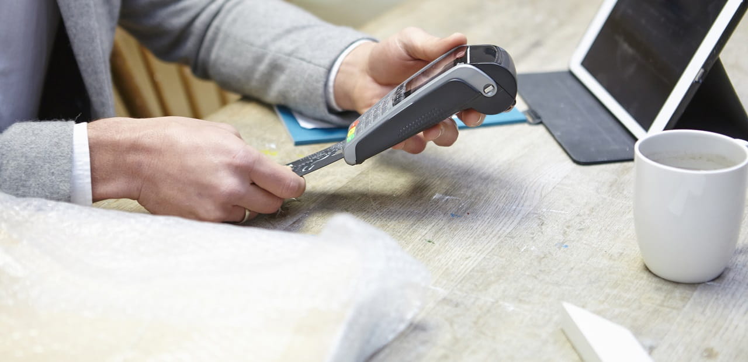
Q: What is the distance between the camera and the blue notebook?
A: around 88.1cm
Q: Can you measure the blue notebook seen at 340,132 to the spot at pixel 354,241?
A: around 29.8cm
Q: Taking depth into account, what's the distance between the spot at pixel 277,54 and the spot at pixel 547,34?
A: around 36.1cm
